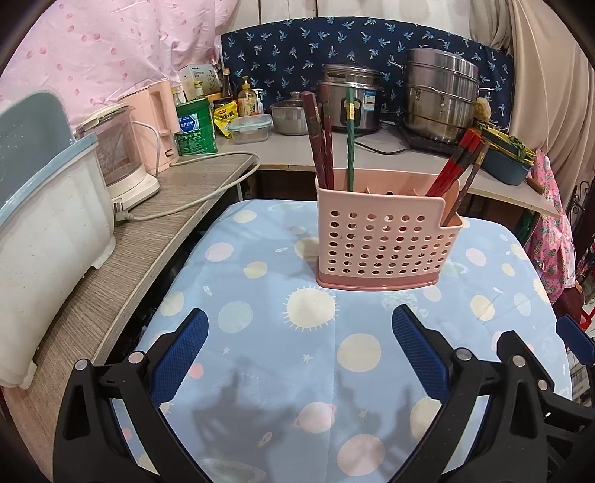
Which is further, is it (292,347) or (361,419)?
(292,347)

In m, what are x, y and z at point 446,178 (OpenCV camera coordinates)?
(0.149, -0.063, 0.190)

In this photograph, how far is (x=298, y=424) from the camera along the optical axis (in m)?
0.172

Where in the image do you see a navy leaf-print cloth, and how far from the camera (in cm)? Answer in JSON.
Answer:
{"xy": [334, 48], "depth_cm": 73.0}

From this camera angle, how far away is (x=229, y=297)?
11.69 inches

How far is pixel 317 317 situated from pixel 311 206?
25.1cm

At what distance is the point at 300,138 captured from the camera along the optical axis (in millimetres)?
721

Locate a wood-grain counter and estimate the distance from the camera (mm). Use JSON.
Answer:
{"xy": [123, 253], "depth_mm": 280}

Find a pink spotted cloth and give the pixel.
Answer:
(111, 55)

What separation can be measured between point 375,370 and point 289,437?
0.117 m

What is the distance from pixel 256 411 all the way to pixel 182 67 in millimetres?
1133

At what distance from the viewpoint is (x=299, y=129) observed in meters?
0.728

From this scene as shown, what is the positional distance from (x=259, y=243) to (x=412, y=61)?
2.434 feet

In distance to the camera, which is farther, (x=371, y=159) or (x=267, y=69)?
(x=267, y=69)

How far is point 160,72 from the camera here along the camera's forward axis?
528 millimetres

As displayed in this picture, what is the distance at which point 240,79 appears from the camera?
36.11 inches

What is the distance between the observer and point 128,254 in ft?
0.914

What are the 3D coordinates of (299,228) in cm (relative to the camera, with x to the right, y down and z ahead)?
(0.1, -2.2, 40.4)

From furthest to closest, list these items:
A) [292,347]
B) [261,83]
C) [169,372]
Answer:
1. [261,83]
2. [292,347]
3. [169,372]

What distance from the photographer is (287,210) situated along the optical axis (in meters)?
0.451
